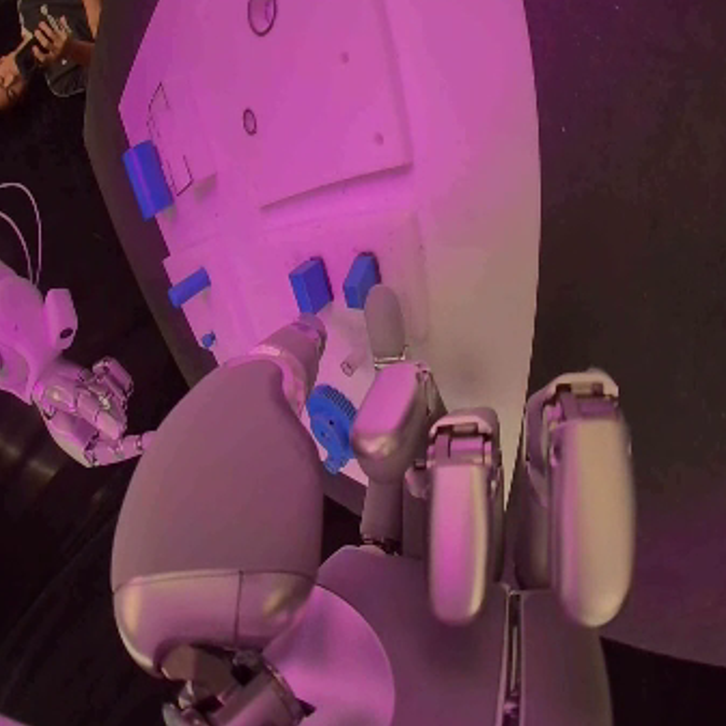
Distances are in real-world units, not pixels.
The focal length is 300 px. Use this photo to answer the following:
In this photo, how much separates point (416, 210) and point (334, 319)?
77 millimetres

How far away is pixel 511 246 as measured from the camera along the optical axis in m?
0.106

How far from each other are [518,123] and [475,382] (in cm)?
10.0

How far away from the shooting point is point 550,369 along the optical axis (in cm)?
12.0

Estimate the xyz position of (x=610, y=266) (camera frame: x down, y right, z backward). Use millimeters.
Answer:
(-30, 93, -86)

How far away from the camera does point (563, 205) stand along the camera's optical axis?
8.7cm

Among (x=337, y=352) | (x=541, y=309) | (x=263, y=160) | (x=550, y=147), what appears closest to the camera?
(x=550, y=147)

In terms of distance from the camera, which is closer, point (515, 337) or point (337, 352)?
point (515, 337)

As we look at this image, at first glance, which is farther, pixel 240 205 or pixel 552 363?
pixel 240 205

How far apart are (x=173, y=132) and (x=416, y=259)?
19.4 centimetres

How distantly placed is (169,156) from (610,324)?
0.297 metres

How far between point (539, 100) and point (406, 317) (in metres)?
0.097

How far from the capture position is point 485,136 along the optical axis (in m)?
0.091

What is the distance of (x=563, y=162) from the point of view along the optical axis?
8.0 cm

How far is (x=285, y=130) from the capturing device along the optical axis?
12.9cm

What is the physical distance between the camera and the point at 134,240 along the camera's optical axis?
0.396 m

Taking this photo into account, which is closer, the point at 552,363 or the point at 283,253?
the point at 552,363

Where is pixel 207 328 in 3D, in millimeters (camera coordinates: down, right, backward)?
(-35, -185, -322)

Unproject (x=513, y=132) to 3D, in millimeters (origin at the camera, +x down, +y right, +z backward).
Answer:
(-65, 53, -84)

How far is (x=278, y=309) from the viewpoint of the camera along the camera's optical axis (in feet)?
0.709

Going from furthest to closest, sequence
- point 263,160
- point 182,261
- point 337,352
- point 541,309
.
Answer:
point 182,261, point 337,352, point 263,160, point 541,309

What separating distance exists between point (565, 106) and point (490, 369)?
0.324ft

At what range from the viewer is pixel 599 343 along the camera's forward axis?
0.101m
